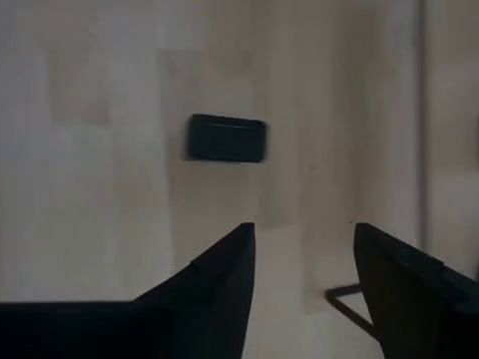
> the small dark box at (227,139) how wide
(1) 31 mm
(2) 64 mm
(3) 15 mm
1
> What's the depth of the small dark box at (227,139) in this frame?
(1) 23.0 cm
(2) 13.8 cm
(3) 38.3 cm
1
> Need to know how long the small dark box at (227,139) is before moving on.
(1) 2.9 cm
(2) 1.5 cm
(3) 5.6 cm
3
